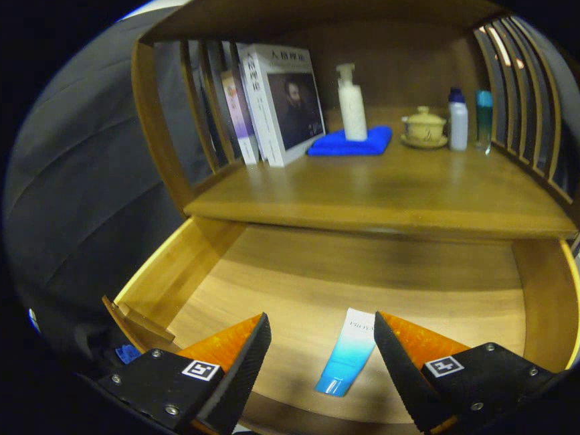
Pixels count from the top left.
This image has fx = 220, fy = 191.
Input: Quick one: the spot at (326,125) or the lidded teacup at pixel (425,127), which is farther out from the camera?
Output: In terms of distance to the camera, between the lidded teacup at pixel (425,127) and the spot at (326,125) the larger belongs to the spot at (326,125).
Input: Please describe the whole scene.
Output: A wooden cabinet has an open drawer with a blue and white tube lying in it, and a gripper's two jaws with orange pads reach in from the bottom of the view. On the shelf above are books, a white pump bottle on a folded blue cloth, a lidded cup and two small bottles. Dark grey fabric hangs on the left.
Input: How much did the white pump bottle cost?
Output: I can't tell its price from the photo.
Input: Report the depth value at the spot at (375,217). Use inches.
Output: The distance between the lens and the spot at (375,217) is 7.7 inches.
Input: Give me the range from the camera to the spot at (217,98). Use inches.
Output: Relative to the camera, the spot at (217,98) sits at a depth of 14.0 inches.
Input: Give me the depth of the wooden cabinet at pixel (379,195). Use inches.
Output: Along the camera's viewing axis, the wooden cabinet at pixel (379,195) is 9.0 inches out.
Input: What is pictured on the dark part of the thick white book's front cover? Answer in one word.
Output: Portrait
